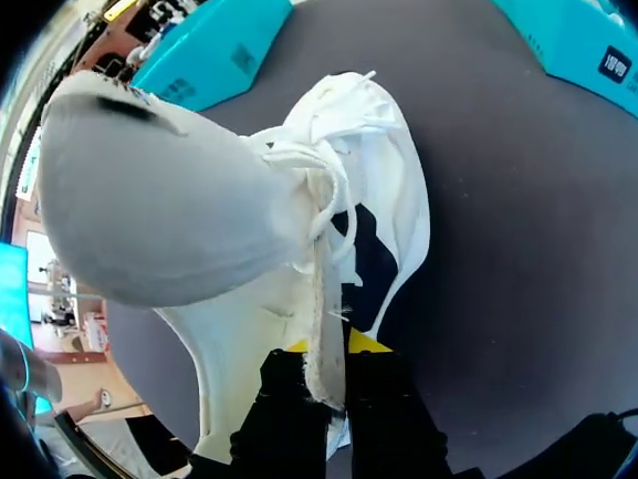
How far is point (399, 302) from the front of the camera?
0.17 metres

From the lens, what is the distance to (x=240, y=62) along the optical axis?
10.03 inches

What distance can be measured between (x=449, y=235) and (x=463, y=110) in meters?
0.12

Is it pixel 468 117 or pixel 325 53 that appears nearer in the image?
pixel 468 117

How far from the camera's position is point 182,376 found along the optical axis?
0.876ft

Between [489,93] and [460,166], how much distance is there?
10.1 centimetres

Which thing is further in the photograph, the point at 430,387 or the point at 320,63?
the point at 320,63

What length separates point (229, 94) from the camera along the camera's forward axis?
0.30 m

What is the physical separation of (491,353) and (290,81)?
1.211 ft

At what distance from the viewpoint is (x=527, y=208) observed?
5.11 inches

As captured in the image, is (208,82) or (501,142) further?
(208,82)

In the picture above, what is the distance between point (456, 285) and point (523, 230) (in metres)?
0.07

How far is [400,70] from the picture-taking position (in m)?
0.20

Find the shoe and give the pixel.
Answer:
(335, 202)

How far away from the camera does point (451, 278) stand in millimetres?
152

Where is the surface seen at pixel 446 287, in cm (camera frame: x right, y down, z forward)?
(9.4, 3.6, 15.3)

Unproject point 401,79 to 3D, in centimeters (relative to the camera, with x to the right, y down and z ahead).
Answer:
(8.4, -17.1, 19.3)

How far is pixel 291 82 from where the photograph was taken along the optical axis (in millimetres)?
256
